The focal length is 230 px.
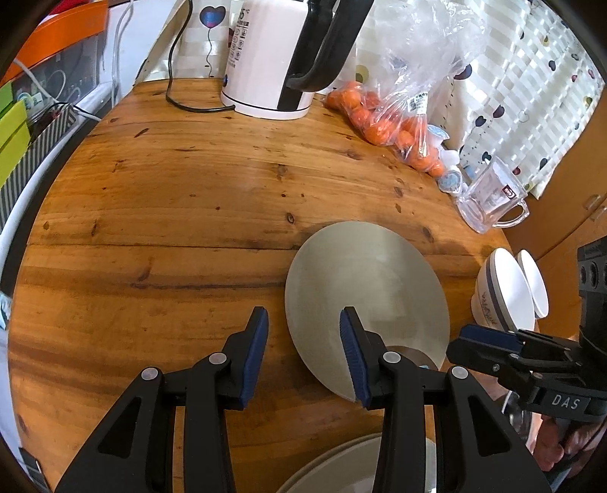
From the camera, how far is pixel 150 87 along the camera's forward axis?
0.884ft

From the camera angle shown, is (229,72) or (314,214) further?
(229,72)

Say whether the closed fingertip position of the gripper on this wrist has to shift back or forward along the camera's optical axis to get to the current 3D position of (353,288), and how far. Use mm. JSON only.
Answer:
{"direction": "forward", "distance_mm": 43}

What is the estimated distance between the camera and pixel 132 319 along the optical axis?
121 mm

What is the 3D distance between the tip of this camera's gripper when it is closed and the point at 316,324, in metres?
0.021

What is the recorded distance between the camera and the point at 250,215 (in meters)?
0.191

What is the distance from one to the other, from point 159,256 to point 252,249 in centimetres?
7.2

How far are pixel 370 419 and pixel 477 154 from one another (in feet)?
3.208

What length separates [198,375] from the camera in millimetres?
66

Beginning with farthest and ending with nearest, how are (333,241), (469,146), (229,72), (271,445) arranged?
(469,146), (229,72), (333,241), (271,445)

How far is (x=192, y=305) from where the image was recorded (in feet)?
0.463

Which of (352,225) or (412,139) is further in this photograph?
(412,139)

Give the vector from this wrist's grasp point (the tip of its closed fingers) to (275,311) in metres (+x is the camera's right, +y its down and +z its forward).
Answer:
(-0.018, 0.005, 0.027)

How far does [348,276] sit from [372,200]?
116mm

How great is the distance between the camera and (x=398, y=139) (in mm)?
322

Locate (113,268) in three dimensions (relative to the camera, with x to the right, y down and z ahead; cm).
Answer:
(-14.0, 1.1, 13.1)

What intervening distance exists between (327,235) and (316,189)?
0.073 m

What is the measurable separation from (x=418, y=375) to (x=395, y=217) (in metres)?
0.215

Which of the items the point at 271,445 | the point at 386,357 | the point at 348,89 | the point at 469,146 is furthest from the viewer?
the point at 469,146

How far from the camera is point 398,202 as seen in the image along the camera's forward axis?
27.0cm

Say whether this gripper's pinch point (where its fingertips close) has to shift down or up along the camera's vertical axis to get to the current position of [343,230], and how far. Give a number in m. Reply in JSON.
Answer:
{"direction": "up", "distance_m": 0.054}

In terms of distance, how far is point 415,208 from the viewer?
276 mm

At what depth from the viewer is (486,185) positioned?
0.279 m

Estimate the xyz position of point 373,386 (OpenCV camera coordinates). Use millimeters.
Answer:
(24, 45, 67)

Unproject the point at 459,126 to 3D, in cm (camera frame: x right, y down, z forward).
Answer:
(40.0, -32.4, 42.2)

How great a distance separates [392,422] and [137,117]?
0.385 metres
